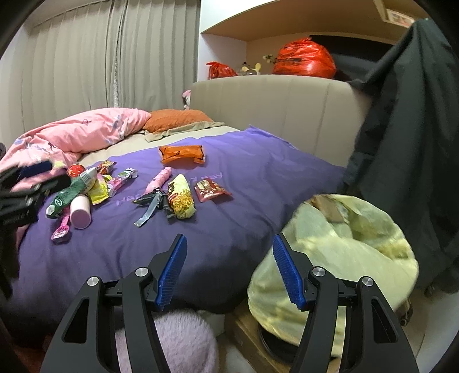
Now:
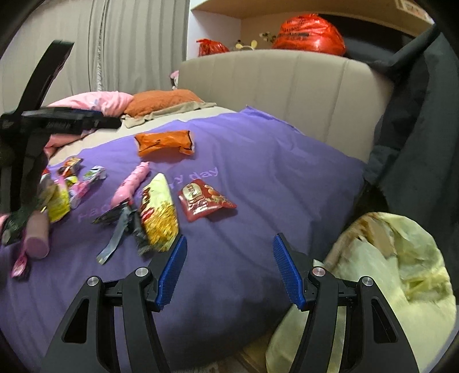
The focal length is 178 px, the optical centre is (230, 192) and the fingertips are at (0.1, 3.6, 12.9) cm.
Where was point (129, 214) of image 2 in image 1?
[160, 196]
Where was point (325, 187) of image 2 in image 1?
[303, 185]
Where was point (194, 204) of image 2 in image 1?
[205, 192]
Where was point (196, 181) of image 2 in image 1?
[206, 179]
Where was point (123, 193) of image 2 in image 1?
[154, 184]
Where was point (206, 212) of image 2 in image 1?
[212, 196]
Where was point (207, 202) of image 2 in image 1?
[213, 190]
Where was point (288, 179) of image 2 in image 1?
[273, 180]
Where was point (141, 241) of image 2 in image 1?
[168, 212]
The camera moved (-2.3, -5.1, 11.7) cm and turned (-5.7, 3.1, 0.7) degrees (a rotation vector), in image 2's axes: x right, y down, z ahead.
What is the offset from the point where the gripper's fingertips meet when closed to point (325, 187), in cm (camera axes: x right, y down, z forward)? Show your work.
Match in image 1: (303, 185)
Lens distortion: too large to triangulate
Depth by eye: about 29.9 cm
Right of the camera: about 17.9 cm
Down from the camera: about -0.9 cm
From the fingertips = (right, down, depth) - fingertips = (17.9, -0.9, 29.9) - (0.1, 3.6, 12.9) = (17.8, -4.5, 17.0) cm
Is that point where the fingertips would close? no
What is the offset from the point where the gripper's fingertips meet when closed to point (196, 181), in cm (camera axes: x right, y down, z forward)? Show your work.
Match in image 1: (206, 179)
Lens distortion: small
With the camera's turn undone = (206, 179) rotated by (5.7, -3.1, -0.7) degrees = (195, 161)
Disparity in y = 161 - 181 = -20 px
Pixels from centre = 161 - 192 = -31 px
Depth = (focal length * move down - pixels from centre * move ahead) / disparity = (178 * (-5.1) - (-31) * 11.7) / (-20) = (-907.8 - (-362.7)) / (-20) = -545.1 / (-20) = 27.3 cm
Right of the camera = (x - centre x) * depth / focal length = (196 - 230) * 27.3 / 178 = -5.2 cm
Down from the camera = (y - centre y) * depth / focal length = (181 - 192) * 27.3 / 178 = -1.7 cm
From the fingertips = (right, down, depth) - fingertips = (-5.2, -1.7, 27.3) - (0.1, 3.6, 12.9) = (-5.3, -5.3, 14.4) cm
Is that point where the fingertips would close? no
